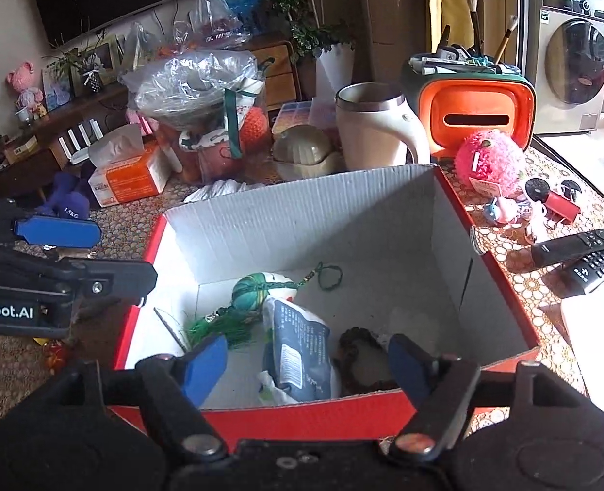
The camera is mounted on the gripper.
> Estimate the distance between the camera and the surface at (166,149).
574 mm
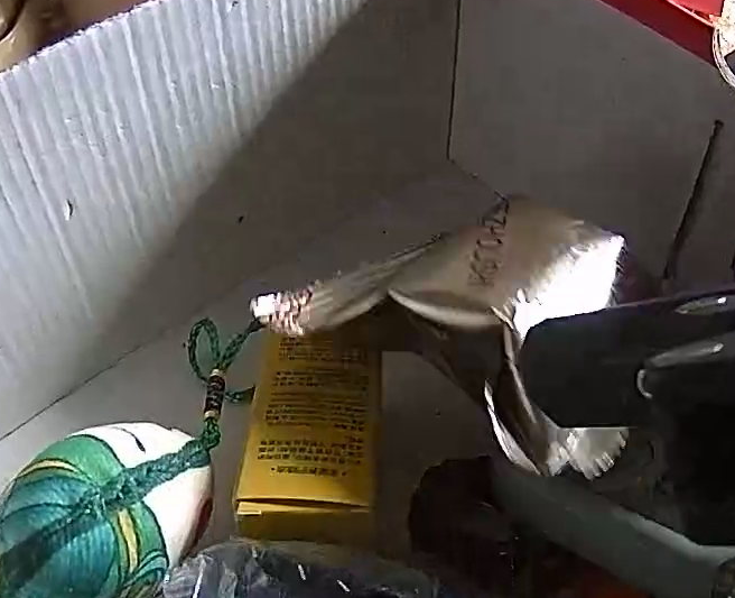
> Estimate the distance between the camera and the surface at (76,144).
204 mm
